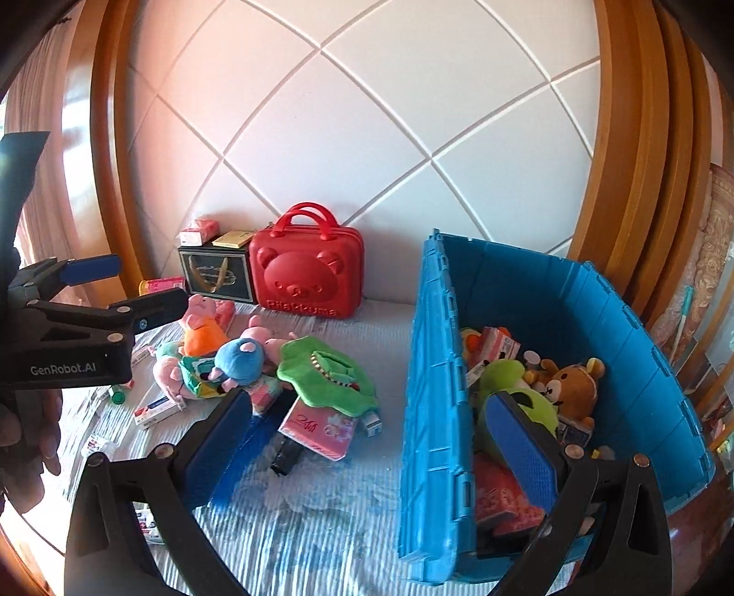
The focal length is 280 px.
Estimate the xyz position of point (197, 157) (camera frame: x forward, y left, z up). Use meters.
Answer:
(0.683, 0.540, 0.490)

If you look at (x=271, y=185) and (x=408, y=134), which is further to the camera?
(x=271, y=185)

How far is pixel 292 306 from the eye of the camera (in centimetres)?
75.6

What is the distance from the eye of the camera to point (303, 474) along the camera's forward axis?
434 mm

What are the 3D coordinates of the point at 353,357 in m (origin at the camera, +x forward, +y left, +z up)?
(0.680, 0.032, -0.114)

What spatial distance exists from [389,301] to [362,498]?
23.44 inches

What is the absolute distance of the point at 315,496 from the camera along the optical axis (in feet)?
1.322

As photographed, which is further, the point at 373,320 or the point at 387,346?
the point at 373,320

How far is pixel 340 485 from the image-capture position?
1.389 feet

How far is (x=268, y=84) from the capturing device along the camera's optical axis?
54.7cm

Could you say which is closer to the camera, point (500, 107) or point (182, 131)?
point (500, 107)

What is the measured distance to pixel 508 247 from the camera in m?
0.550

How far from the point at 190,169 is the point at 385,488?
3.358 feet

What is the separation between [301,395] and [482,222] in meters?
0.633

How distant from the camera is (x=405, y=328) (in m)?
0.781

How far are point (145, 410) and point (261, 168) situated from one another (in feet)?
2.300

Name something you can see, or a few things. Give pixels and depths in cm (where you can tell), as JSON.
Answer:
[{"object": "pale striped bedspread", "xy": [321, 527], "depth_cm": 35.6}, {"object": "brown bear", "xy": [574, 383], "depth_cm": 40.8}, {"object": "blue crate", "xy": [642, 349]}, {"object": "green plush toy", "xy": [514, 381]}]

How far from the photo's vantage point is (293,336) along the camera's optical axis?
62.1cm
